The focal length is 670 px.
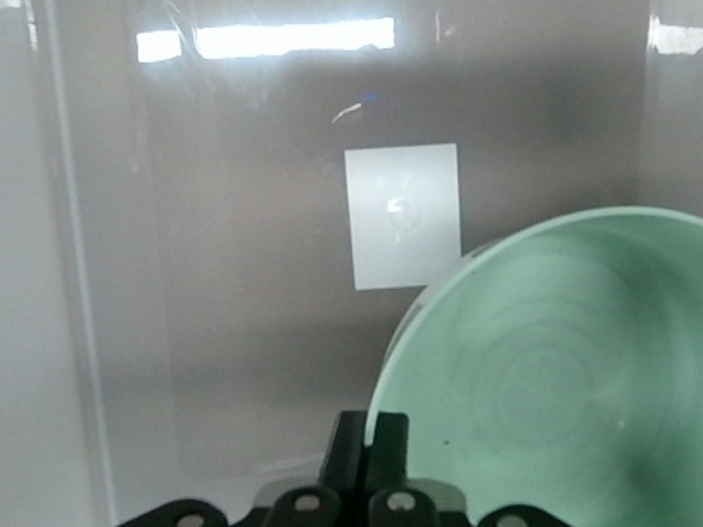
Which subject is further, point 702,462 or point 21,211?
point 21,211

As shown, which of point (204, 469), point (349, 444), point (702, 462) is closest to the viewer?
point (349, 444)

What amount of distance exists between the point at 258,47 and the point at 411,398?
4.54 inches

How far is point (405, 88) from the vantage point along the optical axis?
0.20 metres

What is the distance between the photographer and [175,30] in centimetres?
20.2

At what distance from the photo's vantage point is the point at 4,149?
211 mm

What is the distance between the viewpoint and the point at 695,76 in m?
0.20

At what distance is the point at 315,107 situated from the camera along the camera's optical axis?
206mm

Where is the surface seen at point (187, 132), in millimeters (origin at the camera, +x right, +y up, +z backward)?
(-50, 41, -210)

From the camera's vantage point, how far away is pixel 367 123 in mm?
206

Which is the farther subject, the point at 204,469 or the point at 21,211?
the point at 204,469

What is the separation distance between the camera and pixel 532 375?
0.21m

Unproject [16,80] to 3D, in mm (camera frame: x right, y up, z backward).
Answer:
(-100, 55, -207)

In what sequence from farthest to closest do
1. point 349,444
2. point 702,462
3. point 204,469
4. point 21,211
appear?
point 204,469 → point 21,211 → point 702,462 → point 349,444

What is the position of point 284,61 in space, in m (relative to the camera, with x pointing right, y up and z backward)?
(-0.020, 0.062, -0.203)

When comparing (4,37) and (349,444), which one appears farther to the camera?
(4,37)

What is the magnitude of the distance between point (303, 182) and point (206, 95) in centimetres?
3.9

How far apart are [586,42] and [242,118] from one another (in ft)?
0.35

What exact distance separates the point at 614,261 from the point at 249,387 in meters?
0.12

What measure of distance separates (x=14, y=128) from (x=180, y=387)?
96 mm

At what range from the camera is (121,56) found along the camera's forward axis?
0.672ft

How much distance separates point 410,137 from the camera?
0.21m

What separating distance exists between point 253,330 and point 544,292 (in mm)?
95
